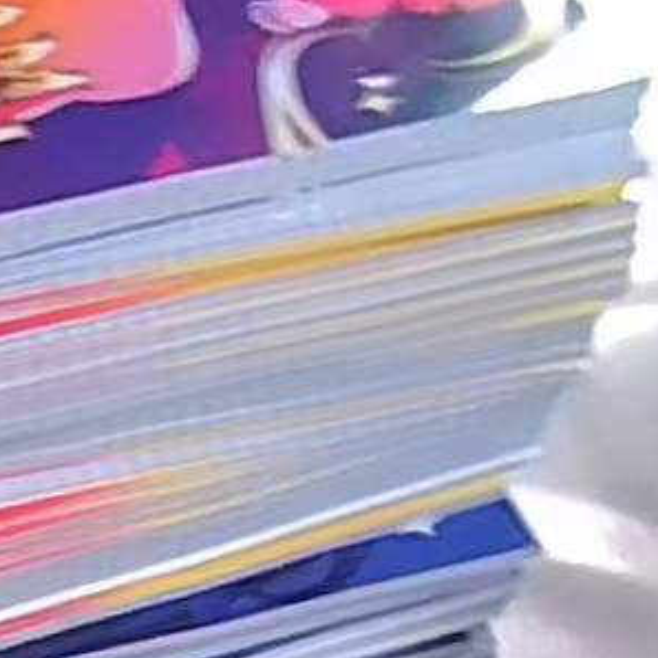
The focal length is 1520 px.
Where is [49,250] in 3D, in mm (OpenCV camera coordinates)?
(-62, -18, 338)

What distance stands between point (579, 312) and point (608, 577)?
0.218 meters

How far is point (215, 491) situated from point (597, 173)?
12.5 cm

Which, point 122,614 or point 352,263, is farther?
point 122,614

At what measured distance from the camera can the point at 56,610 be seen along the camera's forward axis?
1.331 feet

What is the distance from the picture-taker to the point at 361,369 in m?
0.396

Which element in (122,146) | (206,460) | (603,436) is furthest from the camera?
(603,436)

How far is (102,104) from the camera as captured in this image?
14.16 inches

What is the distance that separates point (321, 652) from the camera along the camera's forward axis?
1.590 feet

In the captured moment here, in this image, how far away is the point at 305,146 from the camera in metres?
0.353

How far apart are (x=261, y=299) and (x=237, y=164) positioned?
0.036 m

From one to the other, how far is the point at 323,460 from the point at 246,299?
6.2cm

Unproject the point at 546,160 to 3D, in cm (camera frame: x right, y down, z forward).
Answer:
(5.3, -4.1, 38.0)

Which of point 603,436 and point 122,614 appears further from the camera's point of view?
point 603,436

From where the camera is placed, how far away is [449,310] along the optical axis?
399 mm

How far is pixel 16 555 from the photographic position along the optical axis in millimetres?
380

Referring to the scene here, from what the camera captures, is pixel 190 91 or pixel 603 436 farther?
pixel 603 436

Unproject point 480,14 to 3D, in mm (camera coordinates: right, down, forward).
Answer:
(38, -79, 396)

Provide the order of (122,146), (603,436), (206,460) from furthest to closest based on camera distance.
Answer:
(603,436)
(206,460)
(122,146)

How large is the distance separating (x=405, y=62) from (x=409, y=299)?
5.8 cm

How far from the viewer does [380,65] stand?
0.377m

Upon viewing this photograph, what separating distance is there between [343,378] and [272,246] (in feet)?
0.161

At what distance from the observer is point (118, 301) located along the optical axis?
348 millimetres
